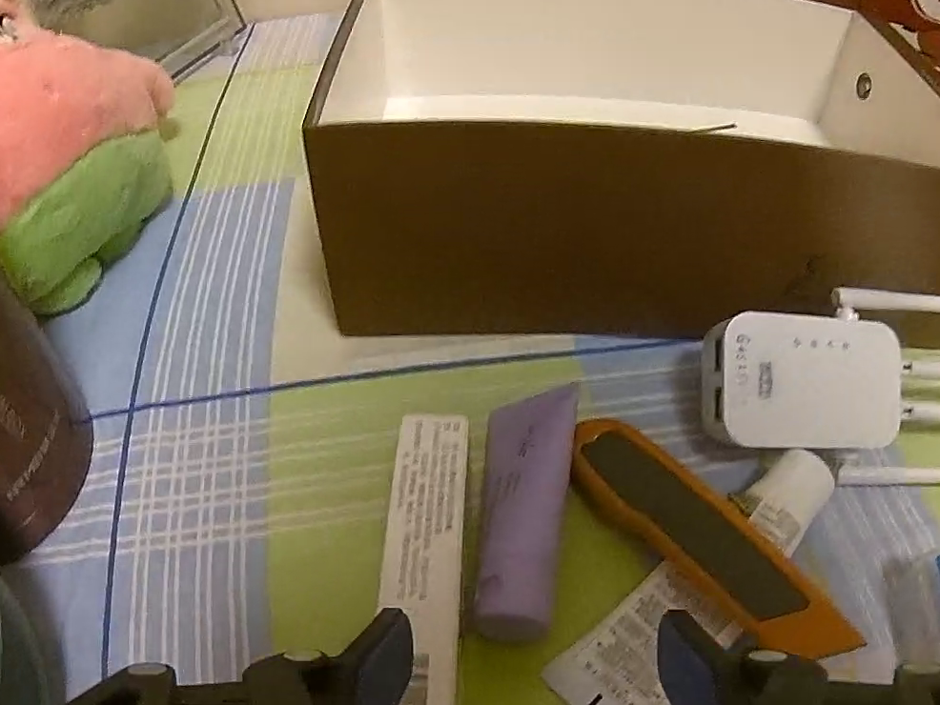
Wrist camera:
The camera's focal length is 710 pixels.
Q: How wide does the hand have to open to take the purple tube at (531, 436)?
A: About 3.0 cm.
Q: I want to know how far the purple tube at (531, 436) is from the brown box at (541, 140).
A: About 11.7 cm.
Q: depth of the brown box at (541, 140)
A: About 24.7 cm.
